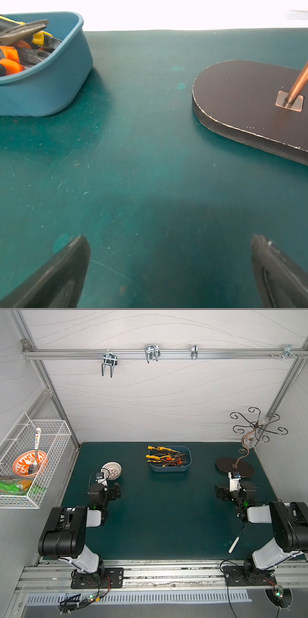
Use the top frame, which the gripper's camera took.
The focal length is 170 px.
The camera sees the box at pixel (20, 96) at a depth of 20.6 cm.
The lateral and vertical move bringing the gripper in line with the box at pixel (20, 96) is 17.6 cm left and 5.0 cm up.
